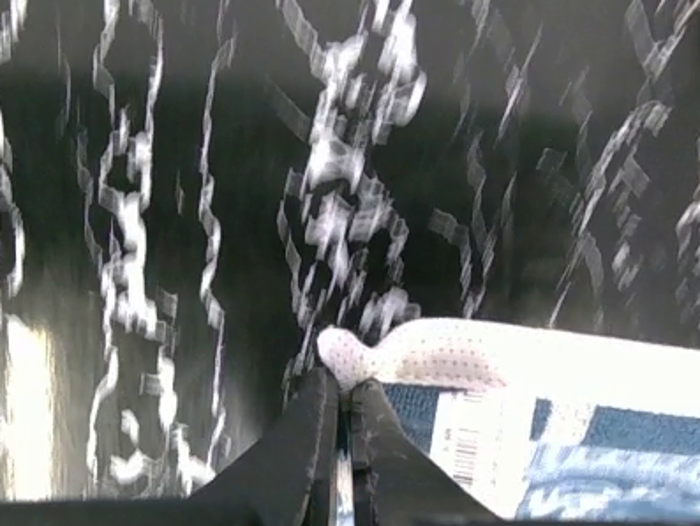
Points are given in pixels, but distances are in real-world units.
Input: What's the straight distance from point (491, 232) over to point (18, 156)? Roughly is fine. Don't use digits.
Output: twenty-four centimetres
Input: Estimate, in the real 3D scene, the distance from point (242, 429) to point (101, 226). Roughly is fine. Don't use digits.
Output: twelve centimetres
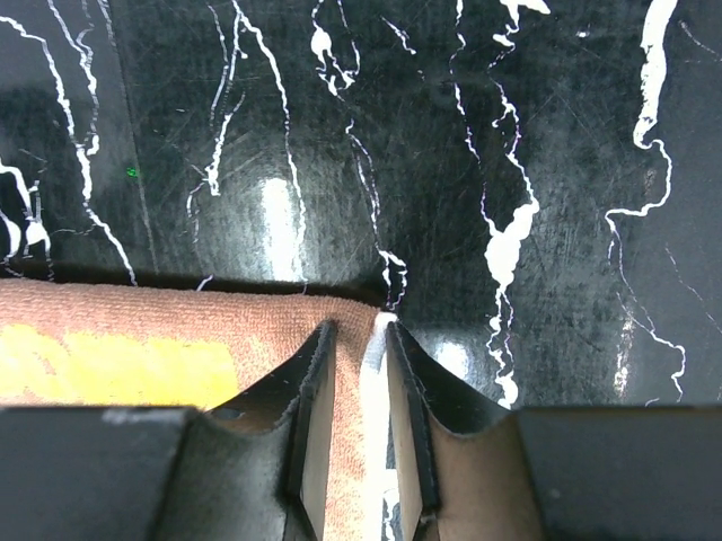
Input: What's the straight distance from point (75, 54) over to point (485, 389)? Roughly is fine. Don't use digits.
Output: eighteen centimetres
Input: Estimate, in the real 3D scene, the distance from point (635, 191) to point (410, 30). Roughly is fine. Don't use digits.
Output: eight centimetres
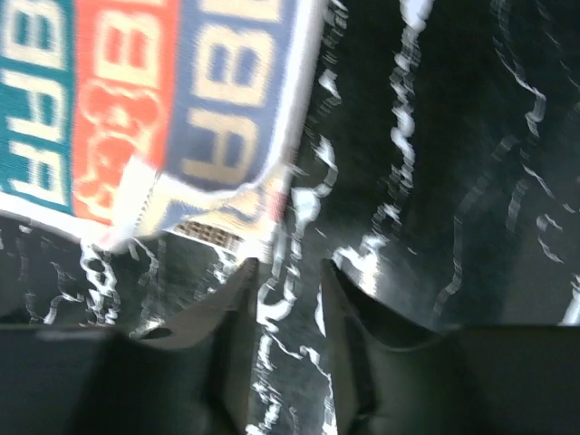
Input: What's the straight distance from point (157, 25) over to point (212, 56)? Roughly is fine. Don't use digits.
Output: three centimetres
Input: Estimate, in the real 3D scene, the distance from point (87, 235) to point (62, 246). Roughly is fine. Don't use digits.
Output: three centimetres
